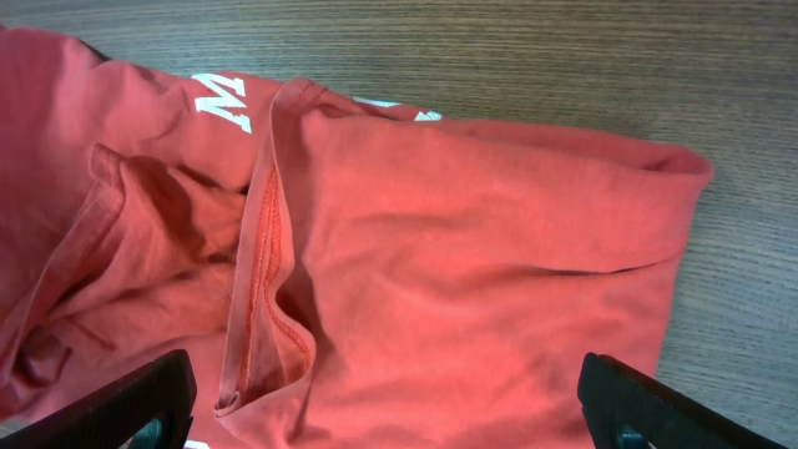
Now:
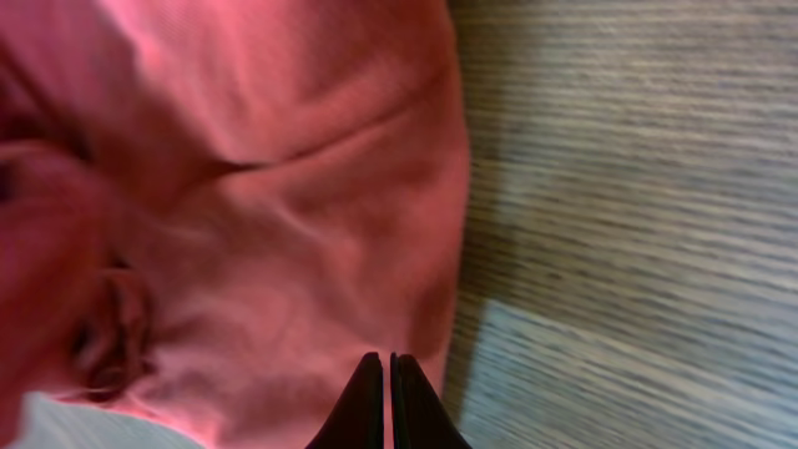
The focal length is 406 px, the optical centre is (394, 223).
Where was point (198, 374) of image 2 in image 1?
[175, 337]
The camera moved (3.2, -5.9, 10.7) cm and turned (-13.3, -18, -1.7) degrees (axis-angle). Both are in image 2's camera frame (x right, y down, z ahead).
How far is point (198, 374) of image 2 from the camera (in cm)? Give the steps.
In image 1: (175, 337)
Lens distortion: small
With the camera's turn undone = (175, 337) rotated by (13.3, 18, 1.7) degrees = (323, 229)
Disparity in y = 229 - 374 = -145 px
Pixels from centre = 229 - 223 = 6 px
Depth = (focal length · move down - pixels from centre · move ahead) / disparity = (406 · (-5.9) - 6 · 10.7) / (-145) = (-2395.4 - 64.2) / (-145) = -2459.6 / (-145) = 17.0 cm
